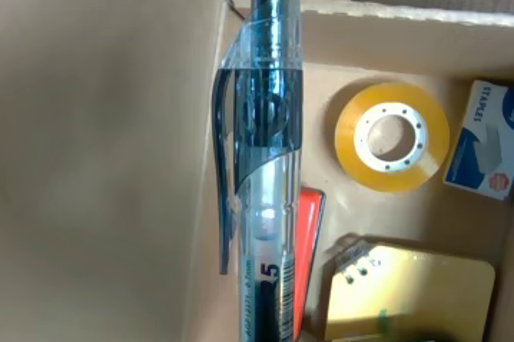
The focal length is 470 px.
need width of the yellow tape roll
0.055 m
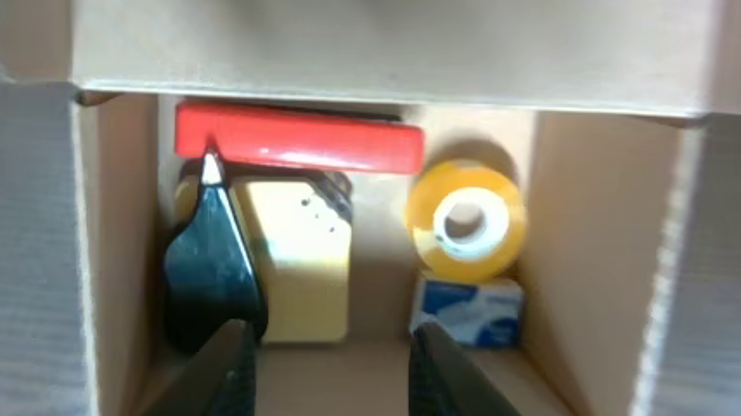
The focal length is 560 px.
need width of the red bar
0.023 m
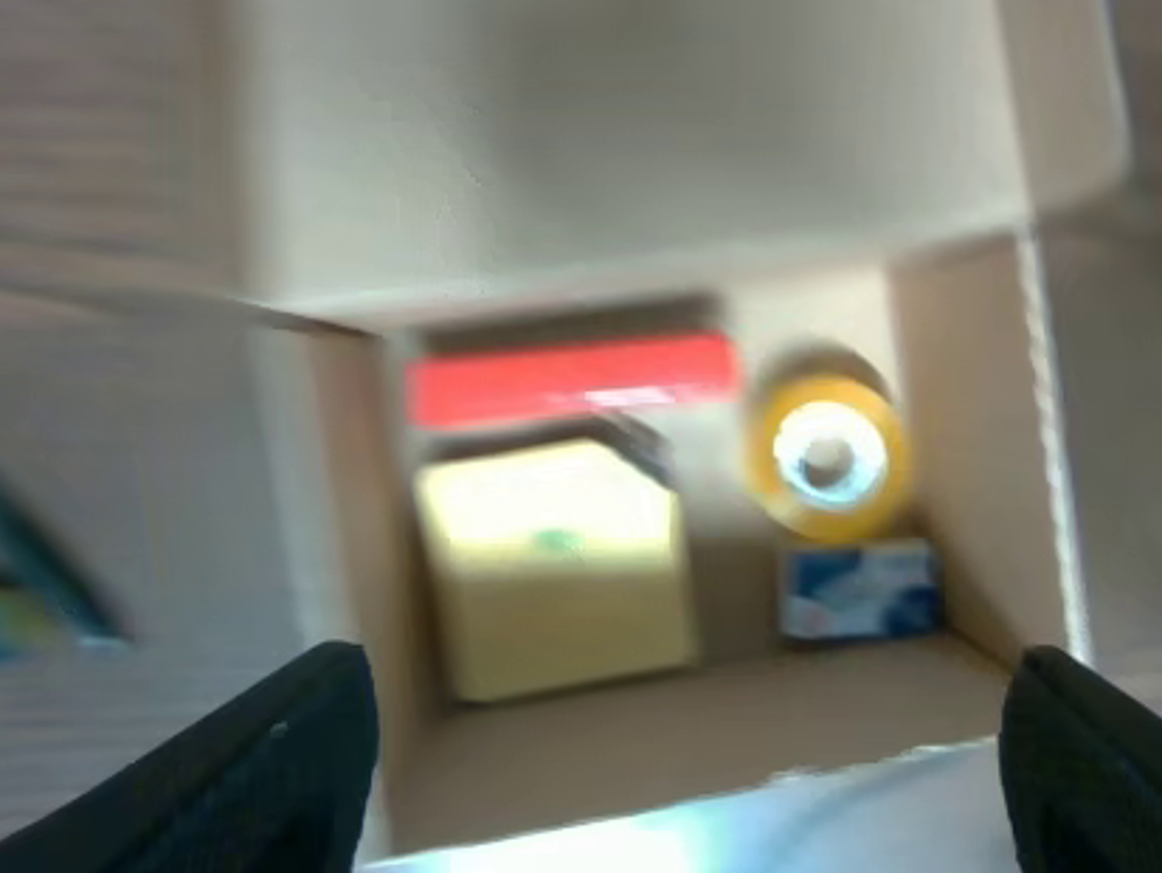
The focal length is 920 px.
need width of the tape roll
0.056 m
